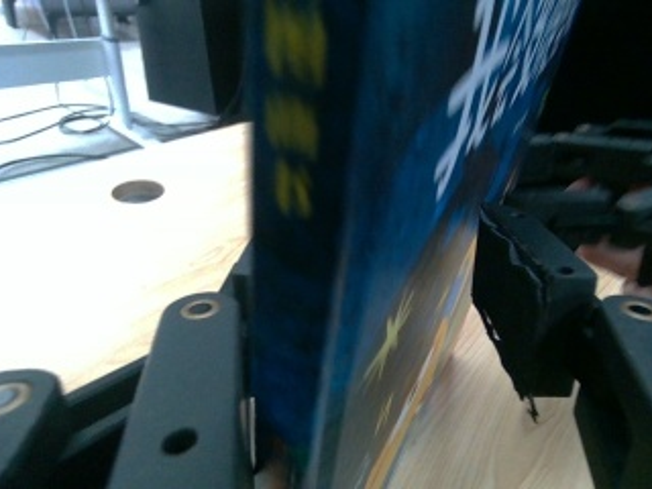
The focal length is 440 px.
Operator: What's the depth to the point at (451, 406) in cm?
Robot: 28.3
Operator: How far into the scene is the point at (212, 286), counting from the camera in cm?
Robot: 35.9
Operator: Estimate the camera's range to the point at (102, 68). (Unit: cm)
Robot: 185.1
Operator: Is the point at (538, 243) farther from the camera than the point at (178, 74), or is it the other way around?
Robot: point at (178, 74)
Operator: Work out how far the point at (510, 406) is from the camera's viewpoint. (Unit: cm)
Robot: 28.4
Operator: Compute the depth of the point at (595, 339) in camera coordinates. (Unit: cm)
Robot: 7.2
